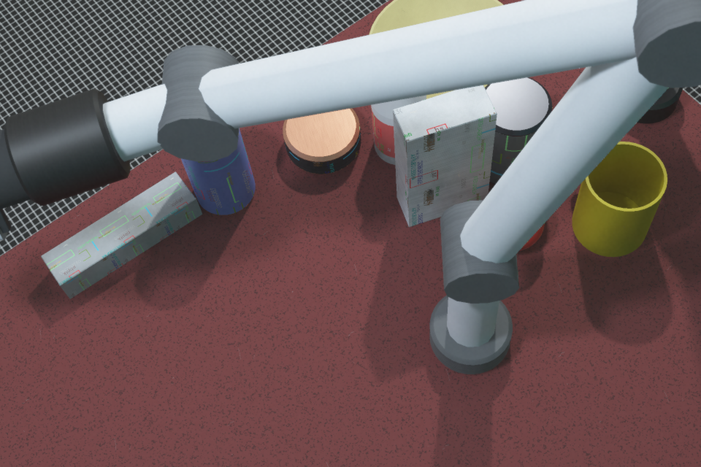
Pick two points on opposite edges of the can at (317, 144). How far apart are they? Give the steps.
Physical size ≈ 8.2 cm
Endpoints: (286, 150), (360, 137)
Size in the image = √((360 - 286)² + (150 - 137)²) = 75 px
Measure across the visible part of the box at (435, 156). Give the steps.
Physical size ≈ 10.3 cm
Endpoints: (396, 169), (493, 139)
Size in the image = √((493 - 396)² + (169 - 139)²) = 102 px
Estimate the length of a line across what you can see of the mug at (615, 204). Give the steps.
Physical size ≈ 12.1 cm
Endpoints: (595, 252), (640, 145)
Size in the image = √((640 - 595)² + (252 - 145)²) = 116 px
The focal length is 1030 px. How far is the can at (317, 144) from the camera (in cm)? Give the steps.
Distance from the camera = focal length · physical size / size in the image = 1030 · 8.2 / 75 = 112.6 cm
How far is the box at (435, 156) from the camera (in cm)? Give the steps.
Distance from the camera = focal length · physical size / size in the image = 1030 · 10.3 / 102 = 104.0 cm
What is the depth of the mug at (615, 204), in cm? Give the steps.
Distance from the camera = focal length · physical size / size in the image = 1030 · 12.1 / 116 = 107.4 cm
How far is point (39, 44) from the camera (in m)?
2.27
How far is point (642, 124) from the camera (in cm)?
114.6
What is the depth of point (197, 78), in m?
0.78
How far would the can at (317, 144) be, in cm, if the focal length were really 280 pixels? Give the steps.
Distance from the camera = focal length · physical size / size in the image = 280 · 8.2 / 75 = 30.6 cm
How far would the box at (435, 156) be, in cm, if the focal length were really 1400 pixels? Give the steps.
Distance from the camera = focal length · physical size / size in the image = 1400 · 10.3 / 102 = 141.4 cm
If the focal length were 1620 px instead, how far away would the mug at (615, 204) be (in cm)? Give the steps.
Distance from the camera = focal length · physical size / size in the image = 1620 · 12.1 / 116 = 169.0 cm
